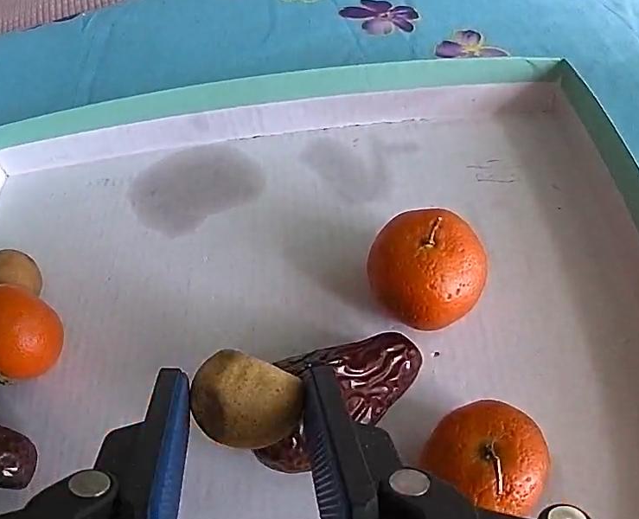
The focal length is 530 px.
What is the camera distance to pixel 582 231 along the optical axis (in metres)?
0.192

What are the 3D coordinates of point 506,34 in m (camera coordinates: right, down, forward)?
(0.113, -0.129, 0.277)

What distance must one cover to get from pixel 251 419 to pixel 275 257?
0.306 ft

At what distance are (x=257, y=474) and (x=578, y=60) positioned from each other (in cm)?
26.2

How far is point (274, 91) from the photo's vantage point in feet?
0.722

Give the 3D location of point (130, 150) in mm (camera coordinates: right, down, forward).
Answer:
(-89, -52, 236)

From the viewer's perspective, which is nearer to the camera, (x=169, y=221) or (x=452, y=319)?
(x=452, y=319)

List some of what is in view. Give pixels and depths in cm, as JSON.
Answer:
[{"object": "blue floral cloth", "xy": [157, 26], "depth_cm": 31.3}, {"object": "tan round fruit", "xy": [247, 399], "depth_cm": 11.0}]

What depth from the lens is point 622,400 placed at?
0.153m

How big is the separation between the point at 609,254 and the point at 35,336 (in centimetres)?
21.0

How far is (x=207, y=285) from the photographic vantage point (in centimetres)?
19.1

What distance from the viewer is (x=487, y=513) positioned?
0.256ft

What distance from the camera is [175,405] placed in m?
0.102

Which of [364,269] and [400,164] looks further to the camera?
[400,164]

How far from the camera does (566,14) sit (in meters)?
0.289

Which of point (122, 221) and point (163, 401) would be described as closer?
point (163, 401)

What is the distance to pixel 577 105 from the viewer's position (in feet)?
0.682

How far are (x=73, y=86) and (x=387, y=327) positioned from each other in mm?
239
